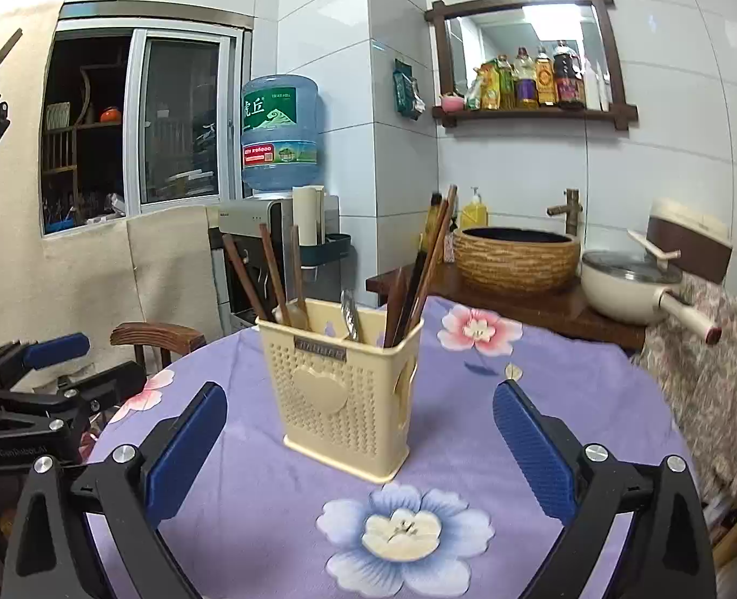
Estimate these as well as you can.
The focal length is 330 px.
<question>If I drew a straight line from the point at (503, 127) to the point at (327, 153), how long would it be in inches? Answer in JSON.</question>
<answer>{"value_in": 25.6}</answer>
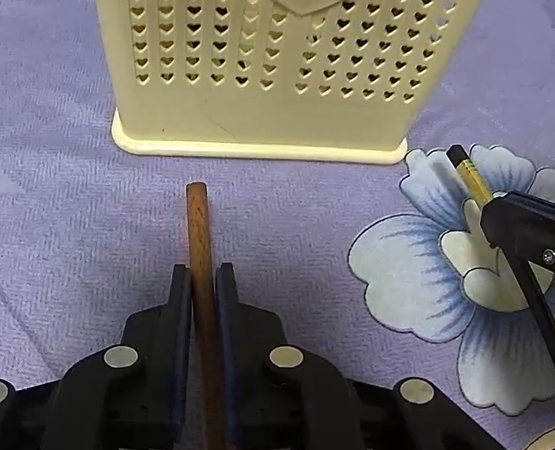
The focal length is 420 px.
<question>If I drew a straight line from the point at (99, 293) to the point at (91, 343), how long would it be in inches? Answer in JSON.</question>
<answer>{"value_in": 0.7}</answer>
